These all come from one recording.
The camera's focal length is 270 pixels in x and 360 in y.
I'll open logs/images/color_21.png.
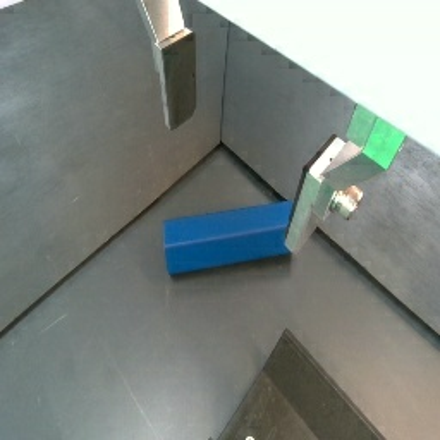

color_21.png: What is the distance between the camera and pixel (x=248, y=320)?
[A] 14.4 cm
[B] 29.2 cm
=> B
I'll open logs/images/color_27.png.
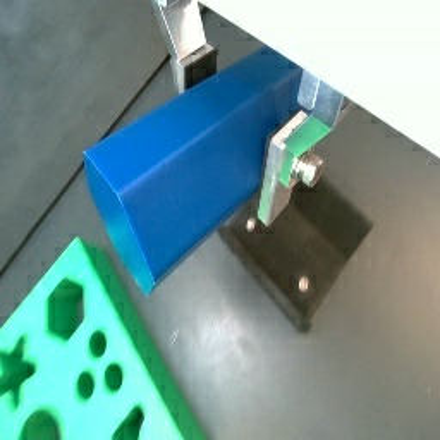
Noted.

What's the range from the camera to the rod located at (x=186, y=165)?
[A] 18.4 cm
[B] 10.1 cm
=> B
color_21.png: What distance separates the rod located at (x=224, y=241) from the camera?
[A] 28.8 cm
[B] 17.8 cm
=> A
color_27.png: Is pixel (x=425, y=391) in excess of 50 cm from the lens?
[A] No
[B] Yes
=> A
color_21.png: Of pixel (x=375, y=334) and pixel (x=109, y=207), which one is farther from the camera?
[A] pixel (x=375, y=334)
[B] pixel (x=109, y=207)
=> B
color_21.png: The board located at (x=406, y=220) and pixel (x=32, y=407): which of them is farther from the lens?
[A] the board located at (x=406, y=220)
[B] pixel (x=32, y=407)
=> A
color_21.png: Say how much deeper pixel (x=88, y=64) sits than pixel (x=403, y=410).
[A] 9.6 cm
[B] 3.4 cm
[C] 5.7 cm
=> C
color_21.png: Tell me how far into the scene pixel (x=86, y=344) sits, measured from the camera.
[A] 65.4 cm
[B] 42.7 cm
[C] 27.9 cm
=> C
